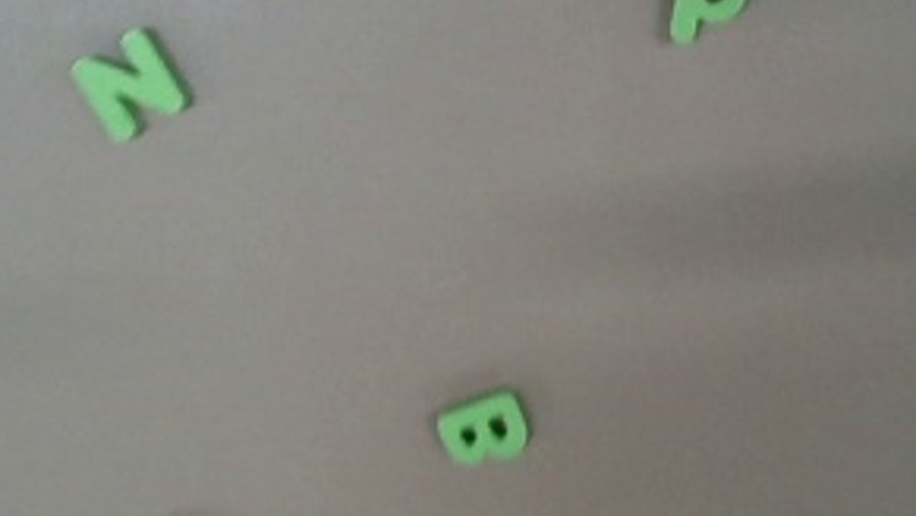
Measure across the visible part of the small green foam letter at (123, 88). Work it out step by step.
Real span ≈ 3.2 cm
Endpoints: (93, 106), (169, 63)
Apparent span = √((169 − 93)² + (106 − 63)²) = 87 px
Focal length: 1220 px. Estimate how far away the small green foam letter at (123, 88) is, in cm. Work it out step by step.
Depth = focal length × real span ÷ apparent span = 1220 × 3.2 ÷ 87 = 44.9 cm
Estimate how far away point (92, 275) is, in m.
0.451
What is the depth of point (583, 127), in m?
0.442
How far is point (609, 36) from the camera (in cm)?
43.3
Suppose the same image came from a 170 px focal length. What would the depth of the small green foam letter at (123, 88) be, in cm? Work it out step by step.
Depth = focal length × real span ÷ apparent span = 170 × 3.2 ÷ 87 = 6.3 cm
